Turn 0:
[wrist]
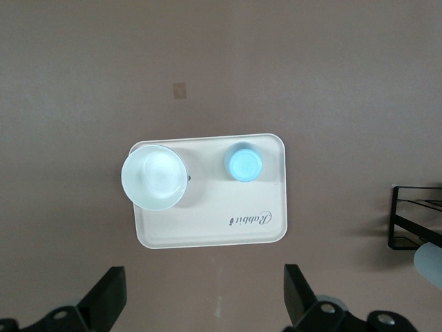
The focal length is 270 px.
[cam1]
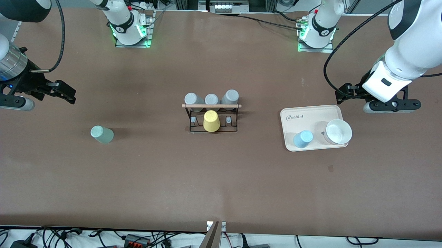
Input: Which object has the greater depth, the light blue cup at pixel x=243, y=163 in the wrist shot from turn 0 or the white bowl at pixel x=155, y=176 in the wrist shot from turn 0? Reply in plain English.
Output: The white bowl.
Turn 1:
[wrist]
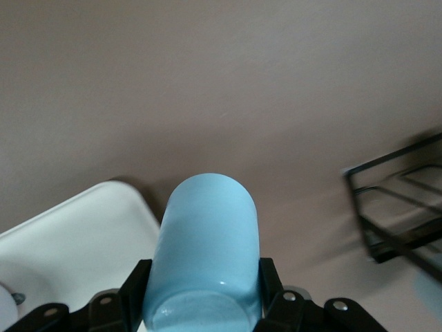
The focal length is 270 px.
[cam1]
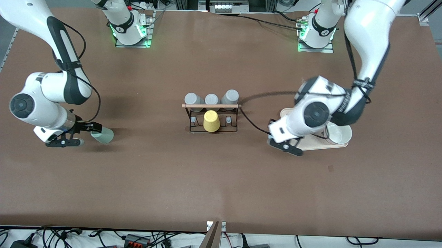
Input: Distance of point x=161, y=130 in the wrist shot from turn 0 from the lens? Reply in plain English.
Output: Depth: 52.7 centimetres.
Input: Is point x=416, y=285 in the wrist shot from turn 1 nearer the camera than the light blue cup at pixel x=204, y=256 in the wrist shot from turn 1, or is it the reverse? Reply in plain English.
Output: That would be the light blue cup at pixel x=204, y=256 in the wrist shot from turn 1.
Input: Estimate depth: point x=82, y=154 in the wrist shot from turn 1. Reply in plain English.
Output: Roughly 28.9 centimetres from the viewpoint.
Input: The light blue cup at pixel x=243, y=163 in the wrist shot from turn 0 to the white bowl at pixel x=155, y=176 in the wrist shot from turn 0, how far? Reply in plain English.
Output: Approximately 18.9 centimetres.
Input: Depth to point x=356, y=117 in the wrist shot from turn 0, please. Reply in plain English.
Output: Approximately 52.0 centimetres.
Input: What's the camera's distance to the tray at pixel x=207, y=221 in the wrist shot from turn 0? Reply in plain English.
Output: Looks like 54.8 centimetres.
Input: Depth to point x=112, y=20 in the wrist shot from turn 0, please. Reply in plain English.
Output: It's roughly 50.1 centimetres from the lens.
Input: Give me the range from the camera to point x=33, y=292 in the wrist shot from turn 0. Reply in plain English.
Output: Its depth is about 57.3 centimetres.
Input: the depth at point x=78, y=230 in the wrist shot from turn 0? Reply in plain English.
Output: I'd say 55.5 centimetres.
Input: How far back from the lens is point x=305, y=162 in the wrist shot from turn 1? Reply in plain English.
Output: It's 31.2 centimetres away.
